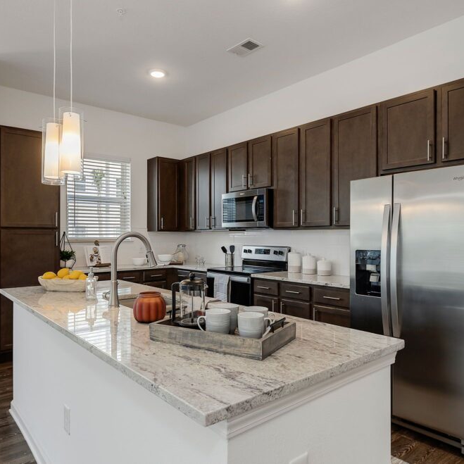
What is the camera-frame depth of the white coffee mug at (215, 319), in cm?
132.1
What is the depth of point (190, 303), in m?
1.520
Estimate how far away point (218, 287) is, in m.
4.285
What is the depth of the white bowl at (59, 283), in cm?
259.6
